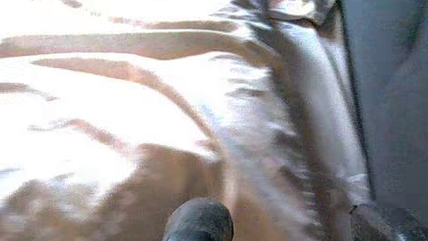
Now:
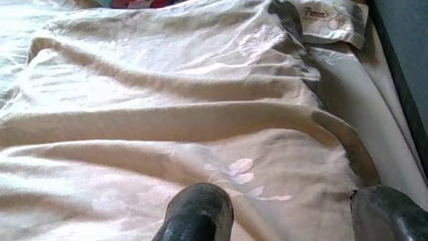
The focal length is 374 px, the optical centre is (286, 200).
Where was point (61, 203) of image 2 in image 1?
[43, 89]
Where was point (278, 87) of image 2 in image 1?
[227, 26]
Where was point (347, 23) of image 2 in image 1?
[311, 2]
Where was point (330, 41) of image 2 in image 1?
[294, 18]
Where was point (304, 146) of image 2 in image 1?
[237, 64]
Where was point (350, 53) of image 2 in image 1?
[311, 28]
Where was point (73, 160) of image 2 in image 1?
[57, 67]
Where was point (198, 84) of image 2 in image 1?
[165, 22]
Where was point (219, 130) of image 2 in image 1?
[175, 51]
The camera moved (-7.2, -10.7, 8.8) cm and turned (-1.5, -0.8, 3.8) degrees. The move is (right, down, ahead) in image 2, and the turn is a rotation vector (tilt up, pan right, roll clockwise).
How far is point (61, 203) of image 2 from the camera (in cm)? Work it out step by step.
In image 1: (43, 89)
Lens distortion: small
With the camera's turn undone = (43, 89) rotated by (1.5, 0.8, -3.8) degrees = (41, 96)
Parallax in y = 96 - 203 = -107 px
Pixels from centre = 96 - 200 = -104 px
Depth = (focal length * move down - pixels from centre * move ahead) / parallax = (374 * (-10.7) - (-104) * 8.8) / (-107) = (-4001.8 - (-915.2)) / (-107) = -3086.6 / (-107) = 28.8 cm
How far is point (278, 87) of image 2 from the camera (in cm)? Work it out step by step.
In image 1: (227, 26)
Lens distortion: small
With the camera's turn undone = (227, 26) rotated by (1.5, 0.8, -3.8) degrees = (220, 19)
Parallax in y = 19 - 87 = -68 px
Pixels from centre = 19 - 200 = -181 px
Depth = (focal length * move down - pixels from centre * move ahead) / parallax = (374 * (-10.7) - (-181) * 8.8) / (-68) = (-4001.8 - (-1592.8)) / (-68) = -2409 / (-68) = 35.4 cm
